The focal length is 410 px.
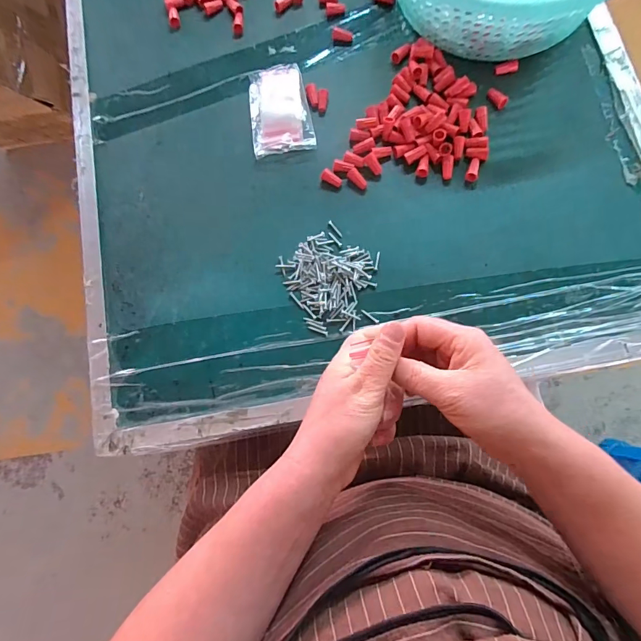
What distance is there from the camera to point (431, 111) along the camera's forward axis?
43.2cm

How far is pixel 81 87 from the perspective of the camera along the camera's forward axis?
492mm

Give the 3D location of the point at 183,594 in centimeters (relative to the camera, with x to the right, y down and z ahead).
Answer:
(-8.6, 17.1, 25.6)

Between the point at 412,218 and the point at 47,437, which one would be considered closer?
the point at 412,218

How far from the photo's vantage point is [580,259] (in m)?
0.40

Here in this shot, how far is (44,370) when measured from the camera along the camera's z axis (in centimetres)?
123.6

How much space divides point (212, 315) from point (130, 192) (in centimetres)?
18.1

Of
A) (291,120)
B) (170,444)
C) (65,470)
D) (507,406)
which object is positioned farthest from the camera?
(65,470)

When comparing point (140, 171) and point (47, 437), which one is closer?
point (140, 171)

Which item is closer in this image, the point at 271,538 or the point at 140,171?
the point at 271,538

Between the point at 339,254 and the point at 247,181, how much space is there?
0.434ft

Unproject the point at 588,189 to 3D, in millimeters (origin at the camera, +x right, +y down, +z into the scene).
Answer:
(267, -131, 410)

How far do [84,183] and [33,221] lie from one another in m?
1.09

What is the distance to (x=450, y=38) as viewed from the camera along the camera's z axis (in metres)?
0.42

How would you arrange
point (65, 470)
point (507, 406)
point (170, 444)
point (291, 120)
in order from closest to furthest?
point (507, 406) → point (170, 444) → point (291, 120) → point (65, 470)

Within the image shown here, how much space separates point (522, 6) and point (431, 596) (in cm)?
48.0

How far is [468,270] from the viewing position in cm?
40.6

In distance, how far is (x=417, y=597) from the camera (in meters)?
0.25

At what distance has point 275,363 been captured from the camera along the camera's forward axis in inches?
15.91

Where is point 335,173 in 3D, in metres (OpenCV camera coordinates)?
(0.016, -0.153, 0.429)

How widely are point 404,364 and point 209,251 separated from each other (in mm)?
247

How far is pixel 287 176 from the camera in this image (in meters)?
0.44

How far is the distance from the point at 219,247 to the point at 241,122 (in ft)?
0.48
